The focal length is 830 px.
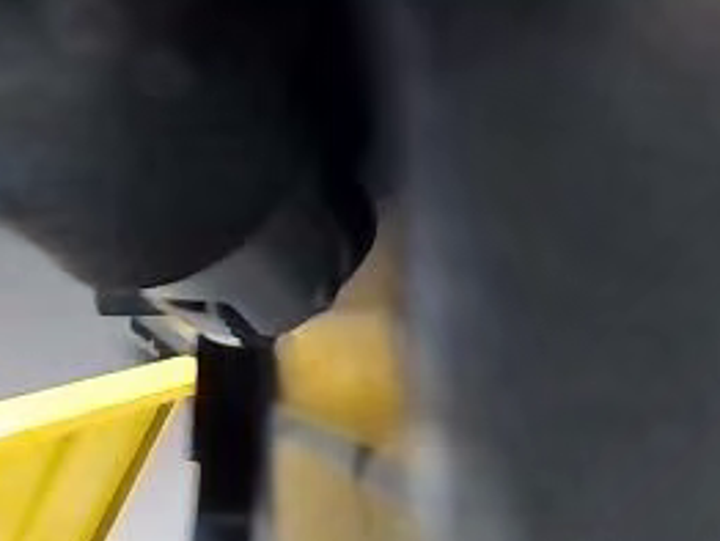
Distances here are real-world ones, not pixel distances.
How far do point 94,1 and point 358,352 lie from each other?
54 mm

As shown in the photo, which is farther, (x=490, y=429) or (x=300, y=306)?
(x=300, y=306)

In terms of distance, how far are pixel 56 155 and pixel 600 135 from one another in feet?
0.139

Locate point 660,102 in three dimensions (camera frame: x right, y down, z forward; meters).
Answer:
(0.023, -0.013, 0.060)

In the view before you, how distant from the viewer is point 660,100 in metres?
0.060

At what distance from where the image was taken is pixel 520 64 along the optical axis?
61mm

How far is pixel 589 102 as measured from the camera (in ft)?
0.199

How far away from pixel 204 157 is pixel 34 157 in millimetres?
13

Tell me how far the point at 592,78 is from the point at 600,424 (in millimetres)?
25

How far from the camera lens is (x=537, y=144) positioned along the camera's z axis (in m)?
0.061

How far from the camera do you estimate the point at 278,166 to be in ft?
0.237

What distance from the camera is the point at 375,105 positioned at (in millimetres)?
66

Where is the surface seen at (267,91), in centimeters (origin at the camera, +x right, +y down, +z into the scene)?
(-0.7, -1.5, 6.6)

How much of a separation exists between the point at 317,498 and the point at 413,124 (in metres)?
0.061

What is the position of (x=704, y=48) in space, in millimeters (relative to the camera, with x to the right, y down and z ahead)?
(26, -17, 61)

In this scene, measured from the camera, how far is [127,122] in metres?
0.065

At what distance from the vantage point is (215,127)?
0.067 meters

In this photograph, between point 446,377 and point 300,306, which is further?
point 300,306

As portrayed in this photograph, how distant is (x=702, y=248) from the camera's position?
0.059 m

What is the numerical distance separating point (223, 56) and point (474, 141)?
0.020 metres
